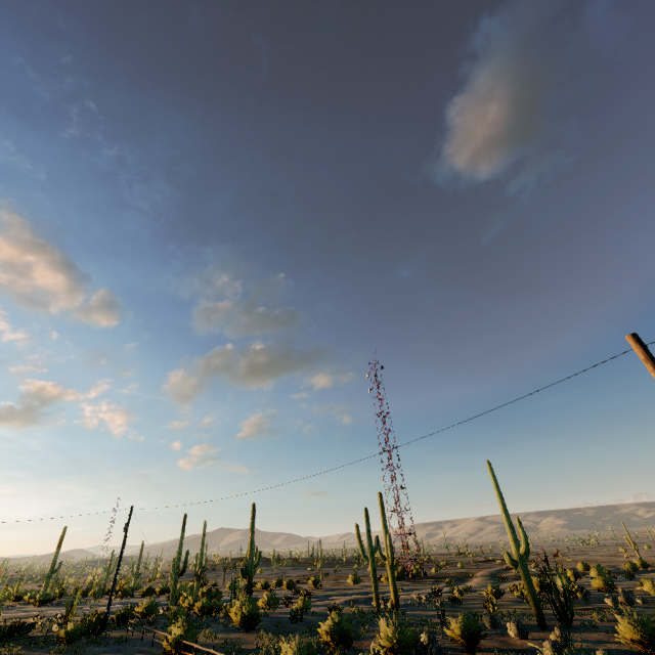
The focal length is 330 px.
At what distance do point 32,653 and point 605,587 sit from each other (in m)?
57.2

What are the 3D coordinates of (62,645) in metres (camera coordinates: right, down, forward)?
(-17.36, 20.85, 21.48)

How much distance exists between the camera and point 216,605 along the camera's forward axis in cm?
3212

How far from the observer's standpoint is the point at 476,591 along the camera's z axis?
155ft

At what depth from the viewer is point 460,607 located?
3111 cm

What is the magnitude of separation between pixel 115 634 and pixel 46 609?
107 ft

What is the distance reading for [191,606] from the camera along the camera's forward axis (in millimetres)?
35688

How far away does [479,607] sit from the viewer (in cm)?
3067

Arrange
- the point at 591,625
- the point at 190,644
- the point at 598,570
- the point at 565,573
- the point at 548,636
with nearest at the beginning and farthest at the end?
the point at 190,644 < the point at 548,636 < the point at 591,625 < the point at 565,573 < the point at 598,570

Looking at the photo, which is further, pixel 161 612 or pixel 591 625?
pixel 161 612

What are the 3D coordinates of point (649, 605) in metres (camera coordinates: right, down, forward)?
(28.46, 24.56, 28.95)

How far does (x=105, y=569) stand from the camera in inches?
2594

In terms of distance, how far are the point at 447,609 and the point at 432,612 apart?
254 cm

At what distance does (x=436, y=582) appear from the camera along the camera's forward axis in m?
63.2

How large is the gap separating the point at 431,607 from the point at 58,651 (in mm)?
29605

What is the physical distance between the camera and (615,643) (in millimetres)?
18016

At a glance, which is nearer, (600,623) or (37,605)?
(600,623)

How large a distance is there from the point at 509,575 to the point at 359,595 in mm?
43479

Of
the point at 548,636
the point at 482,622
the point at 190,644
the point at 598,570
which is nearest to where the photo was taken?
the point at 190,644

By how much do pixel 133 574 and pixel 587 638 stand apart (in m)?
77.8

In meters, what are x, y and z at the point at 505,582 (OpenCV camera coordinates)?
(32.60, 46.88, 60.12)

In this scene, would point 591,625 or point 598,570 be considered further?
point 598,570

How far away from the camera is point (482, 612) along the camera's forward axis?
93.4 ft
